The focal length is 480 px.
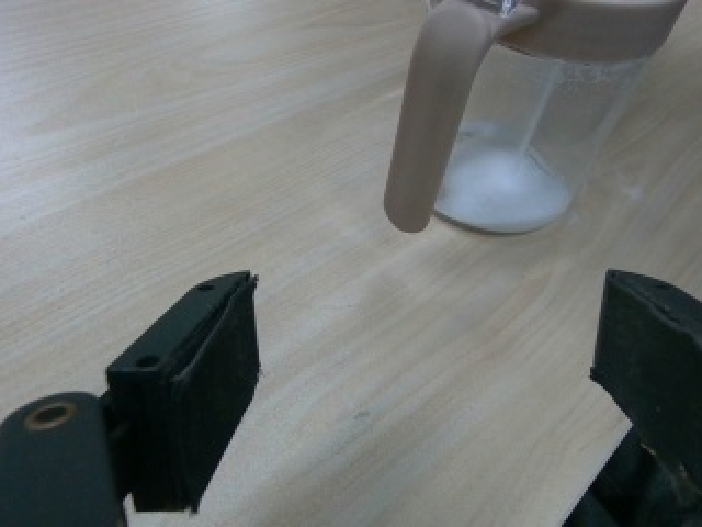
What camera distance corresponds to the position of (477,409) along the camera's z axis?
14.5 centimetres

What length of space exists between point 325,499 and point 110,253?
11.3 centimetres

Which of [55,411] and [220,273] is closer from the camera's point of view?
[55,411]

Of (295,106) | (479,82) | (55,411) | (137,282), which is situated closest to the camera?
(55,411)

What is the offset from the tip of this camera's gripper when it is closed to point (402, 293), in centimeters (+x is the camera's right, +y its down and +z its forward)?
(0.0, 0.3, 5.9)

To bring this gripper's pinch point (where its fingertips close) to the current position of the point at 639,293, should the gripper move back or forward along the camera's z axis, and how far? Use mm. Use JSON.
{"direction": "back", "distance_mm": 33}

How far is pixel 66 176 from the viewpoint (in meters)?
0.198

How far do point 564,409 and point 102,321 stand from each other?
150mm

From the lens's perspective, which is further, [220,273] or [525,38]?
[220,273]

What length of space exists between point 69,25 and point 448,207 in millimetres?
235

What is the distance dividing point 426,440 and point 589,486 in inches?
2.04

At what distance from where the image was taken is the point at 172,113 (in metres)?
0.229

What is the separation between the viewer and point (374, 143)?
0.225 m

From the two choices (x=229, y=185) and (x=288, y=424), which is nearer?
(x=288, y=424)

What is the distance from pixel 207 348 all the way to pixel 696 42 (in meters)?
0.410

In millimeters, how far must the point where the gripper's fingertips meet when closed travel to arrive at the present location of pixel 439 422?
51

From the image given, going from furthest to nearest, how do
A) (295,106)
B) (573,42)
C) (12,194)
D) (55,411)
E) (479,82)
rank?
(295,106) → (12,194) → (479,82) → (573,42) → (55,411)

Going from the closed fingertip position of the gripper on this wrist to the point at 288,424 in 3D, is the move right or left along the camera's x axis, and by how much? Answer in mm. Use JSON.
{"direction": "left", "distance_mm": 37}

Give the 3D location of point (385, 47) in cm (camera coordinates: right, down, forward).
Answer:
(2.1, -13.0, 28.5)

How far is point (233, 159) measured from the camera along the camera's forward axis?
0.211 m

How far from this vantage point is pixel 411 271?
0.584 ft

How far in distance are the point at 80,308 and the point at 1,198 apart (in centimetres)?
6.4

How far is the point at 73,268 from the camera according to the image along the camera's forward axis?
17.0 cm

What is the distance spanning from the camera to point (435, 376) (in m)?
0.151

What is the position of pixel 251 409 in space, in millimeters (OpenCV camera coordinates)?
(-29, 43, 142)

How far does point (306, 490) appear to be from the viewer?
0.420ft

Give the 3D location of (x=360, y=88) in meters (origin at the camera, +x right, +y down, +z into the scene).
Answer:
(0.006, -0.093, 0.253)
